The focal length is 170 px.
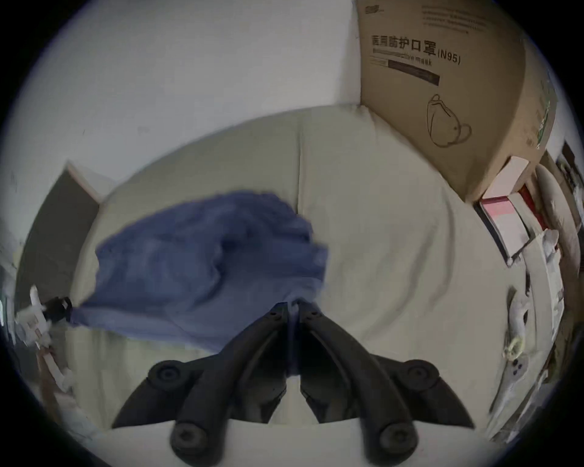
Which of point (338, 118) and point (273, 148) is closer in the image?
point (273, 148)

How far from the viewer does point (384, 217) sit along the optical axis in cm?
25.5

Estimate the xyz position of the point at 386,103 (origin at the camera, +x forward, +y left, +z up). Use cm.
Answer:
(41.0, -31.5, 43.3)

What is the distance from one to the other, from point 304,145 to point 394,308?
39.2 cm

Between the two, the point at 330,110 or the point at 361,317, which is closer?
the point at 361,317

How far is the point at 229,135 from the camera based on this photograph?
0.51m

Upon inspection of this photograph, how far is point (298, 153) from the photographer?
37.7 cm

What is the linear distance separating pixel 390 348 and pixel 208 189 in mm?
444

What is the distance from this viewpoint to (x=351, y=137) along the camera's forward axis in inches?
15.44

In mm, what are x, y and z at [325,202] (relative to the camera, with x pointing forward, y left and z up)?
(287, -58, 54)

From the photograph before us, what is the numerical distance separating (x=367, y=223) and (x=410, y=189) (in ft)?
0.44

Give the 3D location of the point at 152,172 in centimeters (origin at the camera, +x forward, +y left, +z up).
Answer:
(51.0, 54.9, 24.1)

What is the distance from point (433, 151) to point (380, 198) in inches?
9.86

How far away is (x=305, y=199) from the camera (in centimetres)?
29.6

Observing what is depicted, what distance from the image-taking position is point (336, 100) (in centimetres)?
55.5

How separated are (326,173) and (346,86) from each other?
1.725 ft

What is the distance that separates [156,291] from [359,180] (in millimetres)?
418

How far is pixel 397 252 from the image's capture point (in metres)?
0.22

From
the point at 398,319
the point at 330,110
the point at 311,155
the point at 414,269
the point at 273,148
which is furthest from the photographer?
the point at 330,110

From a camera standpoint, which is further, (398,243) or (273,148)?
(273,148)

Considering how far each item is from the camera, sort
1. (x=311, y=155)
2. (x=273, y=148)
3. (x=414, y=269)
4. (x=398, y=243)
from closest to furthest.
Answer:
(x=414, y=269) < (x=398, y=243) < (x=311, y=155) < (x=273, y=148)

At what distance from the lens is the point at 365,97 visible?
0.51 metres

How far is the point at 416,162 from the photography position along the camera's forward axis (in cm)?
31.9
